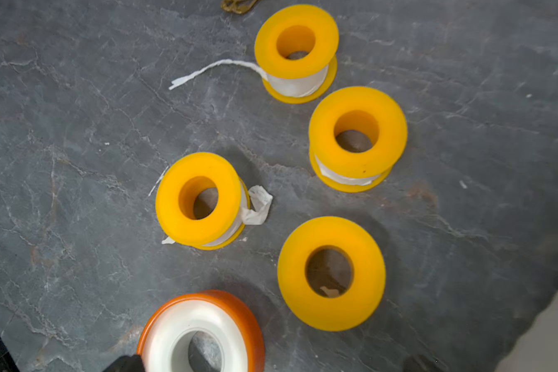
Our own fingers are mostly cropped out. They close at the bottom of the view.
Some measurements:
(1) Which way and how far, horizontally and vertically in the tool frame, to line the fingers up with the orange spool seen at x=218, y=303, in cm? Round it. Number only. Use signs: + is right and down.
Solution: (-3, 3)
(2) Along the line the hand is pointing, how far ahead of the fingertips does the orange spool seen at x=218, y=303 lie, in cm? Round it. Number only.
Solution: 6
